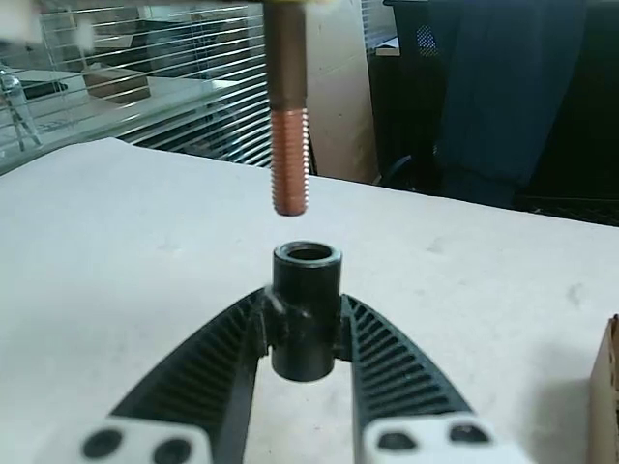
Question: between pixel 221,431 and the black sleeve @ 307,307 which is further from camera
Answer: The black sleeve @ 307,307 is deeper.

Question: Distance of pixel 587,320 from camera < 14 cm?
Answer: no

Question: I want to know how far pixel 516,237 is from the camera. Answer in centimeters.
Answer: Depth: 38 cm.

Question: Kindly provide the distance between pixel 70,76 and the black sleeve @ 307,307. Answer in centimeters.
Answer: It comes to 79 cm.

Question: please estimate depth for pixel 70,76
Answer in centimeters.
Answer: Around 74 cm.

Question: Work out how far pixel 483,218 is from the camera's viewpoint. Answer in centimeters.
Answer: Around 41 cm.

